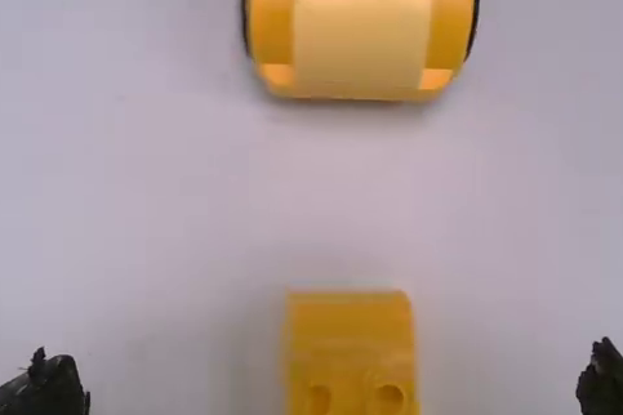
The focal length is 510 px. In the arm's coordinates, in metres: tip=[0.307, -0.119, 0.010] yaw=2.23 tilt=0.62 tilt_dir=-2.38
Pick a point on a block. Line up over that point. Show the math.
Block: pixel (354, 402)
Where the gripper would land: (331, 365)
Error right in the image ≈ 0.005 m
Error up in the image ≈ -0.008 m
Image right, in the arm's axes = (cos(yaw), sin(yaw)) = (cos(2.23), sin(2.23)) = (-0.612, 0.790)
Image up, in the arm's axes = (-sin(yaw), cos(yaw)) = (-0.790, -0.612)
Move = error right × image right + error up × image up = 0.005 × (-0.612, 0.790) + (-0.008) × (-0.790, -0.612) = (0.003, 0.009) m
Target = tip + move = (0.307, -0.119) + (0.003, 0.009) = (0.310, -0.110) m
Distance to move = √(0.003² + 0.009²) = 0.009 m
Lined up before the move (within 0.02 m)? 0.009 < 0.02, so yes
